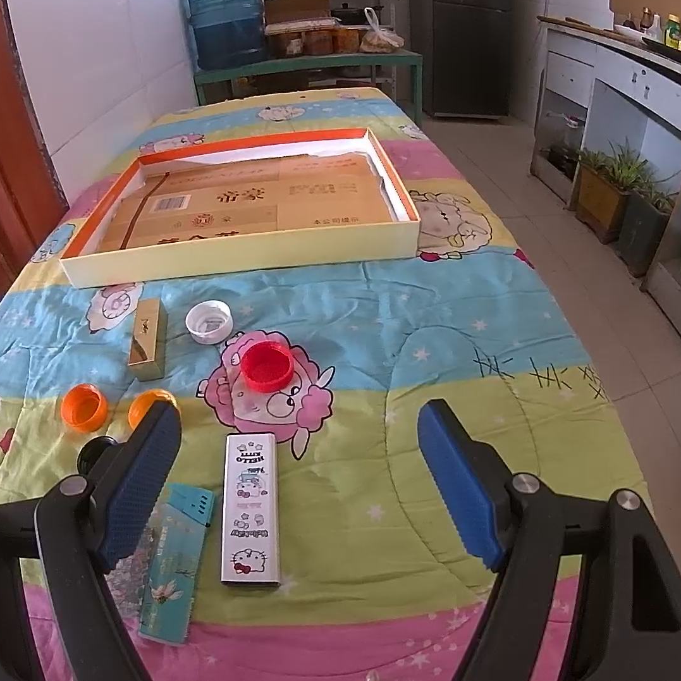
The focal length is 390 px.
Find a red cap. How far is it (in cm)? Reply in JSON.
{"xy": [266, 367], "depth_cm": 22.9}
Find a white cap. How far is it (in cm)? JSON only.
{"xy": [209, 322], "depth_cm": 25.9}
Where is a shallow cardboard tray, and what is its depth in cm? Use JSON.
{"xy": [236, 263], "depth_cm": 29.5}
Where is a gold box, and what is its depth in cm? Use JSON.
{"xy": [149, 339], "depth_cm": 23.5}
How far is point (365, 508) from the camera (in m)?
0.163
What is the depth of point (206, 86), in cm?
122.2
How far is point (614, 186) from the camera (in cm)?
97.3
